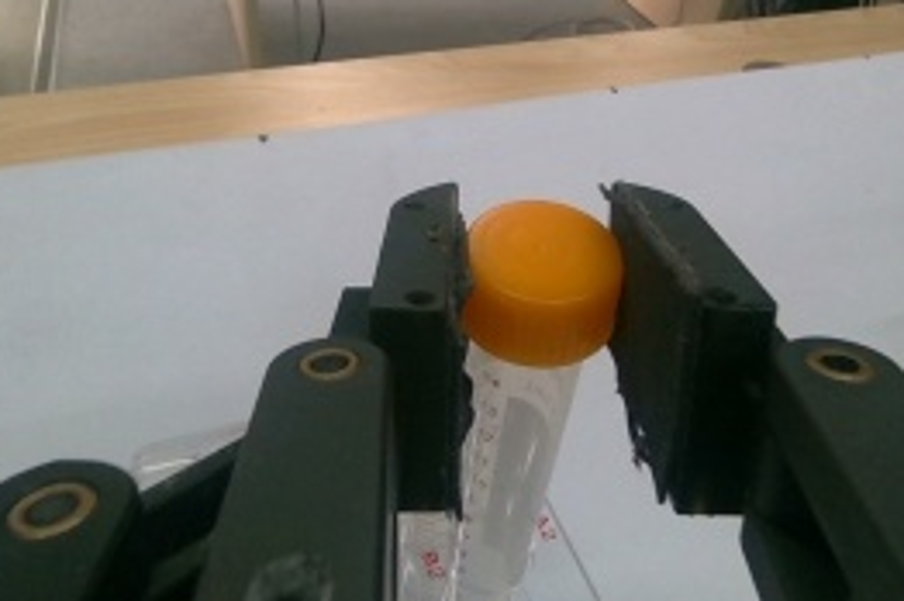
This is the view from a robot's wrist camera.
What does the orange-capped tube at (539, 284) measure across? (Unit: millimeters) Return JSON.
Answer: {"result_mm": 19}
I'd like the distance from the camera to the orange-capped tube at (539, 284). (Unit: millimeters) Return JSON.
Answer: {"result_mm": 94}
